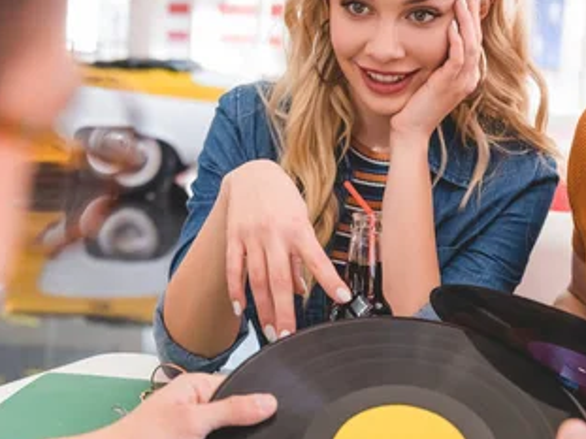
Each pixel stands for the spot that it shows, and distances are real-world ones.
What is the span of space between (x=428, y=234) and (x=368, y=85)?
255 mm

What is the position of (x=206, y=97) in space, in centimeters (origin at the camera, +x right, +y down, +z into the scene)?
(-24, -34, 279)

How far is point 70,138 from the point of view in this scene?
43 centimetres

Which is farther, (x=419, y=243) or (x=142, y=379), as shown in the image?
(x=419, y=243)

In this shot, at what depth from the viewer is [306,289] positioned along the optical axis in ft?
3.78

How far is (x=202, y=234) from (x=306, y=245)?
0.95ft

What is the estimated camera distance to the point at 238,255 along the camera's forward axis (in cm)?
113

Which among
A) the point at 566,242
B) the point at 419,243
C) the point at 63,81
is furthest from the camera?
the point at 566,242

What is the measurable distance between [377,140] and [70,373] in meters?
0.72

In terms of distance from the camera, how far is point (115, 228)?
2663 millimetres

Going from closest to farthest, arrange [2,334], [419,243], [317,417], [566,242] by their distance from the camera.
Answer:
[317,417]
[419,243]
[566,242]
[2,334]

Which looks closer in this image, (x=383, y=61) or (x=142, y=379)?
(x=142, y=379)

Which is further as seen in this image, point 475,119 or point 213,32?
point 213,32

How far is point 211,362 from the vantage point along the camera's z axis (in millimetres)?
1345

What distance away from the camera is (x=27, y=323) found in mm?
2881

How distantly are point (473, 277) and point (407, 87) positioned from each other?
0.30 meters

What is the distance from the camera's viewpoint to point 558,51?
285cm

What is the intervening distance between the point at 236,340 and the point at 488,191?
452mm

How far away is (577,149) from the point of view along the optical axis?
1412mm

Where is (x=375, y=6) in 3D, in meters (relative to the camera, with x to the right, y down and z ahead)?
(0.12, -0.31, 1.42)

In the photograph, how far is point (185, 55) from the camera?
3.07 m

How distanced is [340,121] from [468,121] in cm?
21

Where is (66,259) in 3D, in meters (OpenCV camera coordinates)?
(-0.49, 0.09, 2.20)
